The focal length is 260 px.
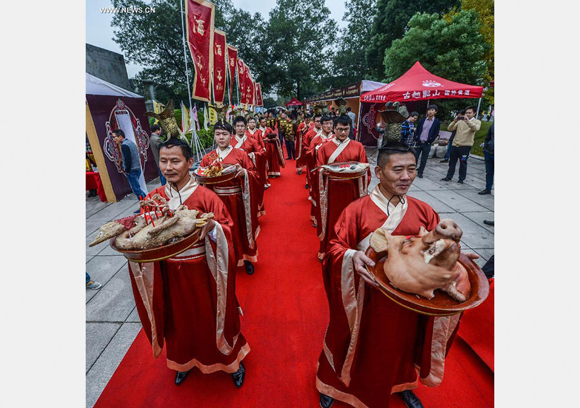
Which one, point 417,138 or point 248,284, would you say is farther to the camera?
point 417,138

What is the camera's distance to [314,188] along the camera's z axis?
5281 millimetres

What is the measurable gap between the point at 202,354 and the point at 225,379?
0.37 meters

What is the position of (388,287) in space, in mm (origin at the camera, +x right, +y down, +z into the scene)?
(511, 433, 1320)

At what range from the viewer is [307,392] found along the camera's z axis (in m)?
2.31

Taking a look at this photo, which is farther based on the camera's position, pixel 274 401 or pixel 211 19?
pixel 211 19

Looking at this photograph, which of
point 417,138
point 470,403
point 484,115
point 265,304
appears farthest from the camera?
point 484,115

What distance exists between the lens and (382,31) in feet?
68.4

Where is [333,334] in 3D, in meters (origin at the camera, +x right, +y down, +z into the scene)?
(0.35, 1.04, 2.04)

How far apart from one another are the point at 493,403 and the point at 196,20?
25.5 ft

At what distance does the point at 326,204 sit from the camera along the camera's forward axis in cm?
418

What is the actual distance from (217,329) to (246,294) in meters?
1.43

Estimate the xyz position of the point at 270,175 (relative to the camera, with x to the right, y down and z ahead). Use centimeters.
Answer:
(-75, -112, 1007)

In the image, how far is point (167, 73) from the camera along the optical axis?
90.0 ft

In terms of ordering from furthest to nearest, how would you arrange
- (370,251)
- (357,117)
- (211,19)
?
(357,117) → (211,19) → (370,251)

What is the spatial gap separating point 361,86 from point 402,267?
13.2m

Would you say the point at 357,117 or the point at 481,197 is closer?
the point at 481,197

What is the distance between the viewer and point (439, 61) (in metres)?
13.5

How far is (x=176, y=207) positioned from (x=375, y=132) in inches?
560

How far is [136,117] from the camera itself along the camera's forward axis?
28.3 feet

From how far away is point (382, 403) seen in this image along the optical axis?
78.3 inches

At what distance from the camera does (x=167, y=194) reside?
222cm

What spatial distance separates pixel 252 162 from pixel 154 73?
29188mm
